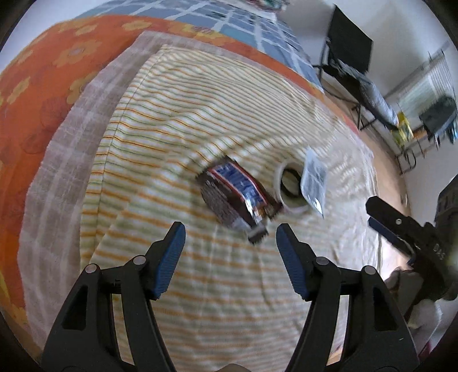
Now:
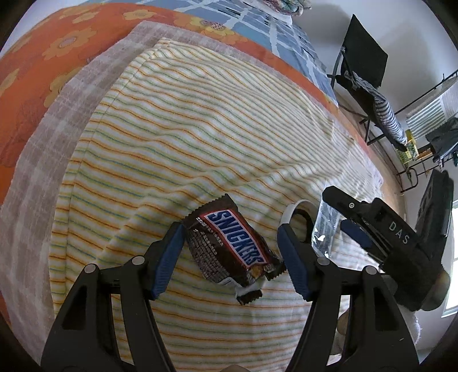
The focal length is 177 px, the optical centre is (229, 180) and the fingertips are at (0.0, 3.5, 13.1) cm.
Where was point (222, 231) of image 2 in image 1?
[228, 181]
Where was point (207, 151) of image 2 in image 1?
[209, 126]
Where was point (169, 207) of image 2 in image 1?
[186, 163]
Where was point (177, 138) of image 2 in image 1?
[187, 117]
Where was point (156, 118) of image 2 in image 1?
[168, 104]
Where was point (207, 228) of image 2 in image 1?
[217, 180]
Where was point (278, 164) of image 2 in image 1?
[267, 134]
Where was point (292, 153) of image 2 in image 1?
[278, 127]
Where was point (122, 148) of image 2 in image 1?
[144, 126]
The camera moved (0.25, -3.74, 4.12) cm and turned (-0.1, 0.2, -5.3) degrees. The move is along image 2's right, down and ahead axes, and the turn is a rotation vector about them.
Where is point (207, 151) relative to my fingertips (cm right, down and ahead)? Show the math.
Match in image 1: (209, 126)
Lens distortion: too large to triangulate
Depth by eye ≈ 14.5 cm
Right of the camera = (x - centre x) * depth / focal length = (207 - 229) * 14.5 / 177 = -1.8 cm
Down from the camera = (y - centre y) * depth / focal length = (151 - 180) * 14.5 / 177 = -2.4 cm
From the fingertips = (right, down, depth) - fingertips = (-1.8, -2.4, 14.5) - (0.0, 3.5, 13.1) = (-1.8, -5.9, 1.4) cm
Between the fingers? no
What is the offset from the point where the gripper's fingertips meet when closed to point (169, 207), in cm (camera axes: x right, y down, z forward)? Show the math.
Match in image 1: (186, 163)
Lens distortion: small
Corrected for the turn = (186, 163) rotated by (0.1, -0.2, 5.3) degrees = (187, 159)
Disparity in y = 159 - 207 = -48 px
Pixels from centre = 159 - 180 = -21 px
Depth = (focal length * move down - pixels from centre * move ahead) / disparity = (177 * (-3.74) - (-21) * 4.12) / (-48) = (-661.98 - (-86.52)) / (-48) = -575.46 / (-48) = 12.0 cm
Right of the camera ≈ -4.3 cm
Down from the camera ≈ 1.9 cm
From the fingertips = (right, down, depth) - fingertips = (-4.3, 1.9, 12.0) - (0.0, 3.5, 13.1) = (-4.3, -1.6, -1.1) cm
Between the fingers? maybe
